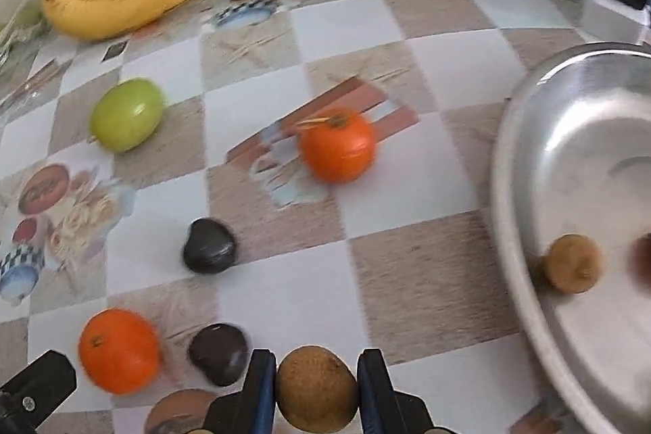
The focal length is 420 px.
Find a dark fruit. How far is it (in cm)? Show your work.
Position in the image: (218, 351)
Edge pixels: (201, 372), (242, 331)
Apparent size = √((242 - 201)² + (372 - 331)²) = 58 px
Actual size ≈ 2.5 cm
Distance = focal length × actual size / apparent size = 420 × 2.5 / 58 = 18.1 cm
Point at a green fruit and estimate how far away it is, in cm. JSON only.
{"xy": [128, 113], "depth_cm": 21.5}
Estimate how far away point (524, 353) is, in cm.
16.0
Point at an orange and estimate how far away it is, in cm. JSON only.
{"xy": [119, 347], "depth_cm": 16.2}
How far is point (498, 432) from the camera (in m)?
0.150
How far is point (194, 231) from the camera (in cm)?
18.7
